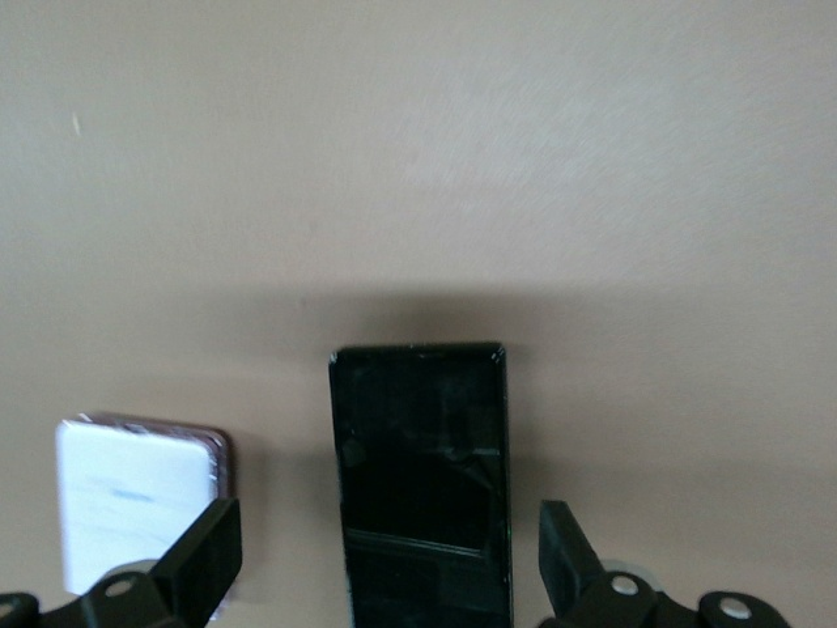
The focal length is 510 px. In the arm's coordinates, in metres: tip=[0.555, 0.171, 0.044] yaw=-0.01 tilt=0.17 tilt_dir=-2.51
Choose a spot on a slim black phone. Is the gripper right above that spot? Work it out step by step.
Slim black phone: pixel (419, 479)
Spot straight below the gripper: (405, 468)
Error right in the image ≈ 0.005 m
Error up in the image ≈ -0.004 m
Image right, in the arm's axes = (cos(yaw), sin(yaw)) = (cos(-0.01), sin(-0.01)) = (1.000, -0.010)
Image up, in the arm's axes = (-sin(yaw), cos(yaw)) = (0.010, 1.000)
Move = error right * image right + error up * image up = 0.005 * (1.000, -0.010) + (-0.004) * (0.010, 1.000) = (0.005, -0.004) m
New position = tip + move = (0.555, 0.171) + (0.005, -0.004) = (0.560, 0.167) m
Length of the move = sqrt(0.005^2 + (-0.004)^2) = 0.006 m
Lined up (within 0.02 m)? 0.006 < 0.02, so yes
